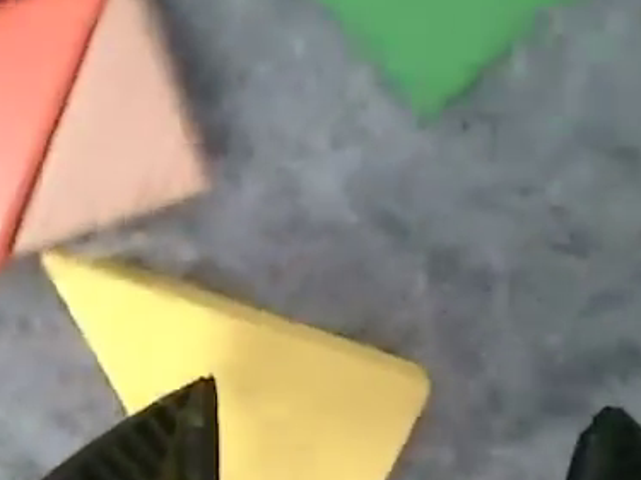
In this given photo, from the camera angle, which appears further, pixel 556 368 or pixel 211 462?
pixel 556 368

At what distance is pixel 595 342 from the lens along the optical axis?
13.9cm

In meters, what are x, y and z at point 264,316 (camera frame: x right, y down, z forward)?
(-0.010, 0.013, 0.131)

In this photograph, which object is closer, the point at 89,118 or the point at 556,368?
the point at 89,118

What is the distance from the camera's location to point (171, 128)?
0.113 metres

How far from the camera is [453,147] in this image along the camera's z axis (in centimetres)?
12.6

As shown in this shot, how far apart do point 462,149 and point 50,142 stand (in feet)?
0.209

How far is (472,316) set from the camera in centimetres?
13.6

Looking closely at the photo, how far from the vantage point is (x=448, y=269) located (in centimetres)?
13.3

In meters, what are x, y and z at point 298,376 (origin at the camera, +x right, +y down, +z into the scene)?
(-0.004, 0.023, 0.130)

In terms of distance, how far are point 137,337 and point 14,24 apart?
0.052m

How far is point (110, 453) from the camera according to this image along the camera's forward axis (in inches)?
3.97

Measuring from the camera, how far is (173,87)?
0.111m

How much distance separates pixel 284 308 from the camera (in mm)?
134

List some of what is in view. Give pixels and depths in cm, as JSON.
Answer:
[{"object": "yellow triangle", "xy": [270, 419], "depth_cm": 13.3}]

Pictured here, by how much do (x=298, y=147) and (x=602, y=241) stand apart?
5.3cm

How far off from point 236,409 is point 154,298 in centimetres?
2.5
